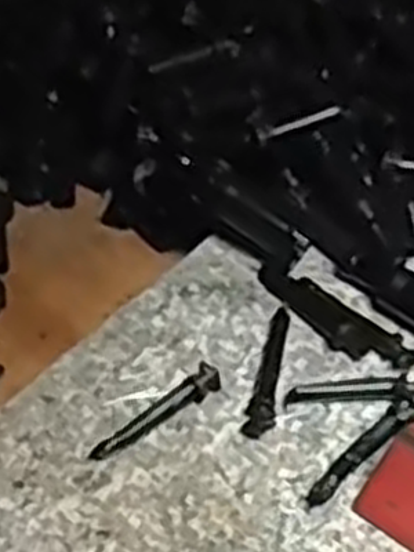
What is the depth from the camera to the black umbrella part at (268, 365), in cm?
42.1
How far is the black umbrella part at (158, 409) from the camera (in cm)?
40.9
